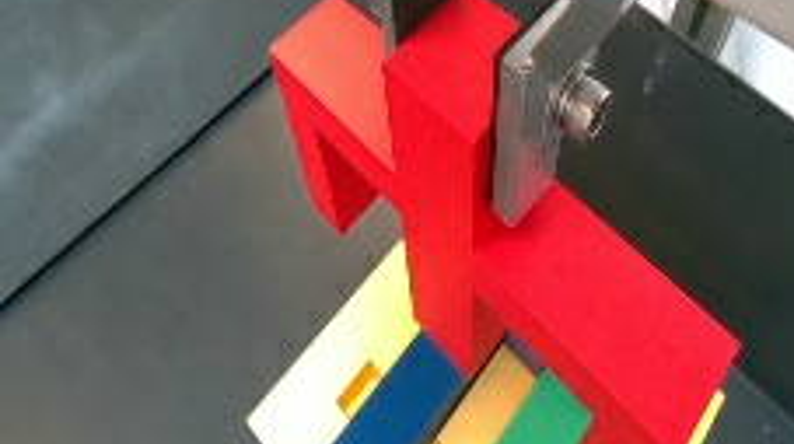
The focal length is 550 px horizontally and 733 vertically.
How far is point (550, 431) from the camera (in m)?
0.333
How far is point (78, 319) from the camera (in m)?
0.446
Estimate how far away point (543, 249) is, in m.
0.150
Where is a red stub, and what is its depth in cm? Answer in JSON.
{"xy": [617, 330], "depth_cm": 13.9}
